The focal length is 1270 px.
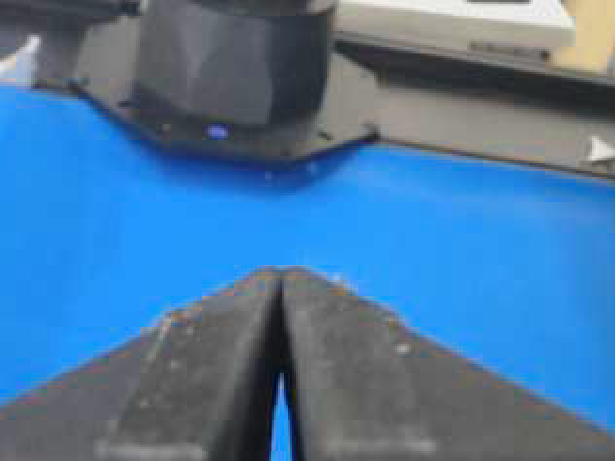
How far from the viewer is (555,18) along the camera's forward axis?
1.132 metres

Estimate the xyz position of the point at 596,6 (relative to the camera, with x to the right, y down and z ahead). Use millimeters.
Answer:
(467, -362, 2062)

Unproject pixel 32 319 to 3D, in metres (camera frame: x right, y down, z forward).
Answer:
(-0.133, 0.043, 0.608)

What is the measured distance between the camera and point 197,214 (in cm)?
71.8

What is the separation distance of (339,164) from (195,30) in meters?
0.120

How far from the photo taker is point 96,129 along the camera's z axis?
76.7cm

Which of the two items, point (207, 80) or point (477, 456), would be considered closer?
point (477, 456)

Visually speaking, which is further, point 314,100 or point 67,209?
point 314,100

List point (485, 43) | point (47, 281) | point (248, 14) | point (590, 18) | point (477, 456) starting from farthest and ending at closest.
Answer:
point (590, 18) > point (485, 43) > point (248, 14) > point (47, 281) > point (477, 456)

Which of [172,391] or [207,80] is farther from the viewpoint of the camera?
[207,80]

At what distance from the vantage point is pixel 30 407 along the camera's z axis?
94 mm

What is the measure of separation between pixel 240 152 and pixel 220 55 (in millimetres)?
60

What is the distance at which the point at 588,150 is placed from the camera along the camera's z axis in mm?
856

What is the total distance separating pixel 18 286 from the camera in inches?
24.67

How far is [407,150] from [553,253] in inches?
4.66

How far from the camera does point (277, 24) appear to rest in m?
0.752

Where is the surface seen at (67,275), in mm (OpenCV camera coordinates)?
(-123, 23, 644)

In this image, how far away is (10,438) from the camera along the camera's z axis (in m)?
0.086

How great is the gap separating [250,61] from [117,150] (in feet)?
0.313

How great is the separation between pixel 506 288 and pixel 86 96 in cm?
28.1

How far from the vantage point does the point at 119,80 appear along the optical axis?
0.792 meters

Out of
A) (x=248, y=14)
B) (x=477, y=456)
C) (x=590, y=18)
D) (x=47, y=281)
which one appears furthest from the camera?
(x=590, y=18)

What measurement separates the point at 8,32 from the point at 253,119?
198 millimetres
